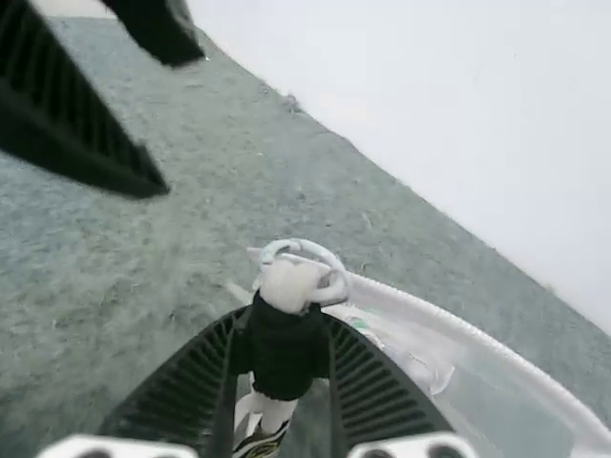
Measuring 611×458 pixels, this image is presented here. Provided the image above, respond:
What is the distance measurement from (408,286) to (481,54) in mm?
255

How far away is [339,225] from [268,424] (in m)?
0.271

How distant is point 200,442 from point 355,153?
0.452m

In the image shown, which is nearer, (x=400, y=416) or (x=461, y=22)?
(x=400, y=416)

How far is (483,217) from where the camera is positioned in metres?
0.481

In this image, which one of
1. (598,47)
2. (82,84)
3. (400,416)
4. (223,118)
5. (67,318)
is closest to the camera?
(400,416)

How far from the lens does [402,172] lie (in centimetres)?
53.1

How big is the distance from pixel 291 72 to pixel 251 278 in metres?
0.375

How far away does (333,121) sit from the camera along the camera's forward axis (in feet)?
1.879

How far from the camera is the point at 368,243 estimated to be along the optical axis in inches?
15.33

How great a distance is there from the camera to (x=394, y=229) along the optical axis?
1.369ft

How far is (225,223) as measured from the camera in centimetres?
35.3

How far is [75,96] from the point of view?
10.3 centimetres

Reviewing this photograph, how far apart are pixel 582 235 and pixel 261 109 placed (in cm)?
36.5

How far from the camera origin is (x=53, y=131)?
9.5cm

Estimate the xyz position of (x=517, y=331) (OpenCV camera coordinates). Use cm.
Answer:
(17.4, 8.7, 36.9)

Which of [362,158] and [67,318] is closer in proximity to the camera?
[67,318]

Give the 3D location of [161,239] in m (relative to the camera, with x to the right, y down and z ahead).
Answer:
(-0.114, 0.007, 0.322)

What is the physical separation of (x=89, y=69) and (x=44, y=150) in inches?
16.56

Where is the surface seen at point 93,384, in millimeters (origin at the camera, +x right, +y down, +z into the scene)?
(-121, 85, 238)

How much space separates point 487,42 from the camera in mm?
433

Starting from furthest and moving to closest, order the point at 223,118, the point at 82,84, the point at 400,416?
1. the point at 223,118
2. the point at 82,84
3. the point at 400,416

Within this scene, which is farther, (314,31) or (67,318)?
(314,31)
